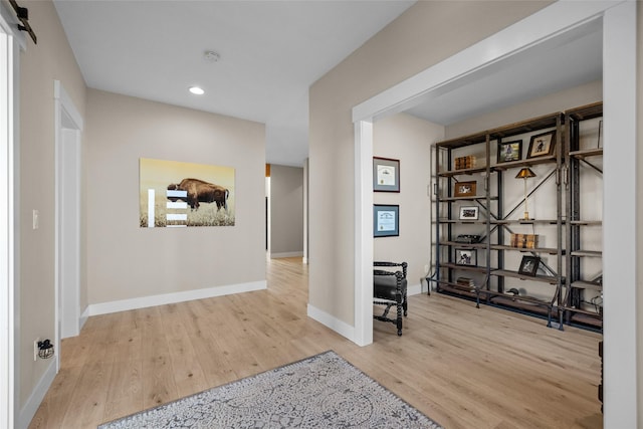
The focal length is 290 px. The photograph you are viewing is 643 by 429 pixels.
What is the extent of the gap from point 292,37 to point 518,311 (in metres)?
3.94

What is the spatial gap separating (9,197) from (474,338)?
11.6 ft

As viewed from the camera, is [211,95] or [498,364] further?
[211,95]

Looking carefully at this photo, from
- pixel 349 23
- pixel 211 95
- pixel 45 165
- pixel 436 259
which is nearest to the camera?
pixel 45 165

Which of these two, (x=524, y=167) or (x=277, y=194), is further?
(x=277, y=194)

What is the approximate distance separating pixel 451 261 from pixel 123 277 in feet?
15.2

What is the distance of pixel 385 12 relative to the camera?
2246mm

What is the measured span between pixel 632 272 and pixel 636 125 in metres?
0.59

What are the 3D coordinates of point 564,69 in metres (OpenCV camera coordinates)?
(2.47, -1.47, 2.95)

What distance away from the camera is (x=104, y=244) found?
3533 millimetres

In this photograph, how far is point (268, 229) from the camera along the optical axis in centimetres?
838

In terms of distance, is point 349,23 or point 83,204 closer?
point 349,23

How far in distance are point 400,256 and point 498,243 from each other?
1.35 m

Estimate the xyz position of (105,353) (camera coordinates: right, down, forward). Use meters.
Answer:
(-1.85, 1.19, 2.49)

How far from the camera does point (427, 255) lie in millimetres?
4500

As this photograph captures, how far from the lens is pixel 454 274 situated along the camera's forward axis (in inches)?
179

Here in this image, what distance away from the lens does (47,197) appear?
6.64ft

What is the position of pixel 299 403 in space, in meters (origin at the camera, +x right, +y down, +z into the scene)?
(-0.14, 1.19, 1.82)

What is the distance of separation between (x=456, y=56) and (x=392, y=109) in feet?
2.08

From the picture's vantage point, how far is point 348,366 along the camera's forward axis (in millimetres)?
2260

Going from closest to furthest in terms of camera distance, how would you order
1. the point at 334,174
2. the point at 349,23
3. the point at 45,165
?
1. the point at 45,165
2. the point at 349,23
3. the point at 334,174

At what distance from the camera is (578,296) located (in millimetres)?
3271

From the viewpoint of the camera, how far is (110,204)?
11.7 ft
